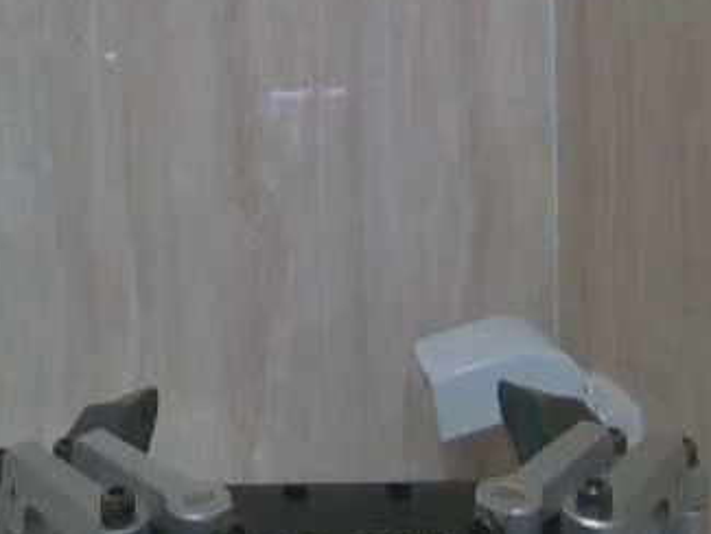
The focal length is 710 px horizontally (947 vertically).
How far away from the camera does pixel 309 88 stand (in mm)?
626

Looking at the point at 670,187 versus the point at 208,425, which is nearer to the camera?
the point at 670,187

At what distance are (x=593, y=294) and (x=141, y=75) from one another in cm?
42.8

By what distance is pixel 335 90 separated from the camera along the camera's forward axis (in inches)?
24.71

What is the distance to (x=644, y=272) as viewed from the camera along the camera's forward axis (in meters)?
0.557

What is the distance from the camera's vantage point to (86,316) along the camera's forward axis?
617 millimetres

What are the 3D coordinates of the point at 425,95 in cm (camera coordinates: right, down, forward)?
(6.2, -11.7, 63.4)

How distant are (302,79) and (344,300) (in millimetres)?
152

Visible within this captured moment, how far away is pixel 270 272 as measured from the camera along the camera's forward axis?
24.66 inches

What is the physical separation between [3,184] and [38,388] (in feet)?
0.458

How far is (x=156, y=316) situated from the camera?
62.1 centimetres

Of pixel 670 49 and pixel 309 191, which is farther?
pixel 309 191

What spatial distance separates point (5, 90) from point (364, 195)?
32.9 cm

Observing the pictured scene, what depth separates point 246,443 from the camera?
0.627 meters

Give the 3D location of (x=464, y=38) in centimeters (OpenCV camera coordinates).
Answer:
(9.8, -15.6, 63.6)

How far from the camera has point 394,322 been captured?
2.080 ft

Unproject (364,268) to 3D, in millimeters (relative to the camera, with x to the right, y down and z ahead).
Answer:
(7, -1, 632)

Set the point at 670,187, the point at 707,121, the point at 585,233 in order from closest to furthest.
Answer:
1. the point at 707,121
2. the point at 670,187
3. the point at 585,233

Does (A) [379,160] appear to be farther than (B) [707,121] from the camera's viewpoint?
Yes

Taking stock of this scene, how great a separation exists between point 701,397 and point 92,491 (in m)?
0.454

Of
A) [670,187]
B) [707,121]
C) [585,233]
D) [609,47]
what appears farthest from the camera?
[585,233]

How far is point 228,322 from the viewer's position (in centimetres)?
62.5

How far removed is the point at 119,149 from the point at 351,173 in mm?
208
